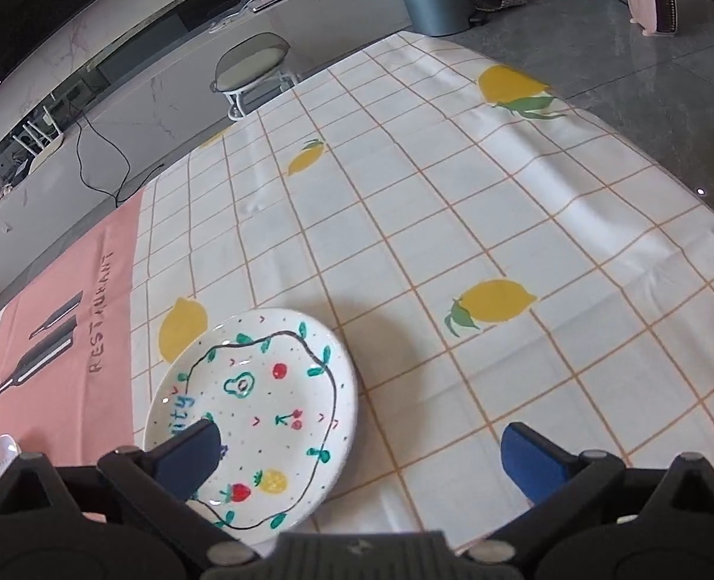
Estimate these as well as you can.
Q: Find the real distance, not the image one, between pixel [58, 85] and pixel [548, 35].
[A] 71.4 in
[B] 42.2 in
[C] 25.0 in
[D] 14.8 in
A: A
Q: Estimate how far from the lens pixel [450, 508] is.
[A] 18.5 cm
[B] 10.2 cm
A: A
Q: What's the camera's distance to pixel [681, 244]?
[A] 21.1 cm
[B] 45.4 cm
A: A
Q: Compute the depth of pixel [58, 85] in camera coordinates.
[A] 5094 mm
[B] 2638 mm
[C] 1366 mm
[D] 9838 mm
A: C
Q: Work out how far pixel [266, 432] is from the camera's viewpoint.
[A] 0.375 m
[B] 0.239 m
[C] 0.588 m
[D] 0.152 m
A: B
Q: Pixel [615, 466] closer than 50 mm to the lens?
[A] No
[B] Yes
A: A
